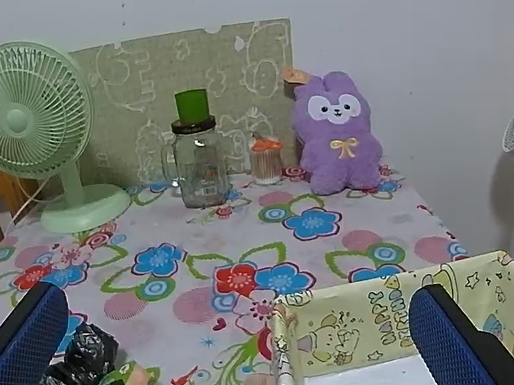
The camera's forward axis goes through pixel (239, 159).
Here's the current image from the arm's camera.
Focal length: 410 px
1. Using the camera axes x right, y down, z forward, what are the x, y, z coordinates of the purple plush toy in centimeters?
(15.5, -8.6, 66.2)
